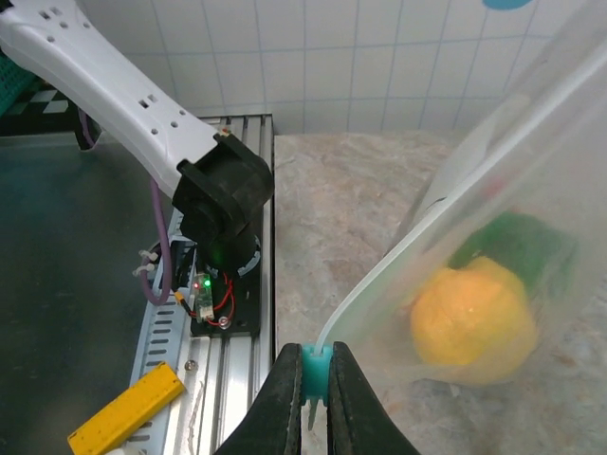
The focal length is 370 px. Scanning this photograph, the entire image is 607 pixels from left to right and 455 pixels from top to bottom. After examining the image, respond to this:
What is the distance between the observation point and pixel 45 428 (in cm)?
31.9

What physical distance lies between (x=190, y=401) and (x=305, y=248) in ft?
0.67

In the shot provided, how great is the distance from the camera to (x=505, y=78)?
24.80 inches

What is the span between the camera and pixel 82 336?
0.38 metres

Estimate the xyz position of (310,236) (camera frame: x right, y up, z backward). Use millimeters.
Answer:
(4, -11, -464)

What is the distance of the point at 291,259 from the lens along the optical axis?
0.44 meters

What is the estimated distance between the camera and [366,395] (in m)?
0.07

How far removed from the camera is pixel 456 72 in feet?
2.02

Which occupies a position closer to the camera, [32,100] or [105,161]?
[105,161]

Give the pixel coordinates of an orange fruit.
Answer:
(469, 318)

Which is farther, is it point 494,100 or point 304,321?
point 494,100

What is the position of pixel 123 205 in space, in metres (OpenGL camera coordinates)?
(-0.252, 0.031, -0.507)

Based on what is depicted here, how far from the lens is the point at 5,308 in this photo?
39.8 centimetres

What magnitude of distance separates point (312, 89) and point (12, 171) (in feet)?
1.59

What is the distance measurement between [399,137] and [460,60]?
16.0cm

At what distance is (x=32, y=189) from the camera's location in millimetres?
529

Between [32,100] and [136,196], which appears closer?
[136,196]

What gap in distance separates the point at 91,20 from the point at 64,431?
524mm
